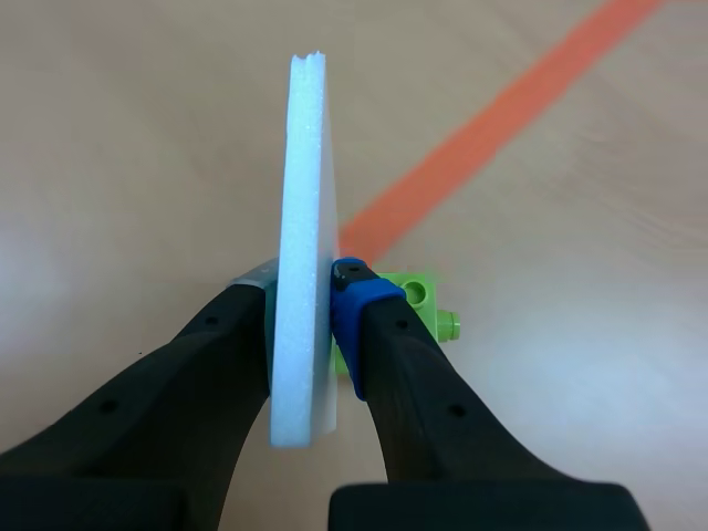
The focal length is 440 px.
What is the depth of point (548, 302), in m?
0.186
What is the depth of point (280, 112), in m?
0.222
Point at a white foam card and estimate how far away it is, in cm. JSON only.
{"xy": [304, 199], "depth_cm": 9.1}
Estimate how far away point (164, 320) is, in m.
0.179
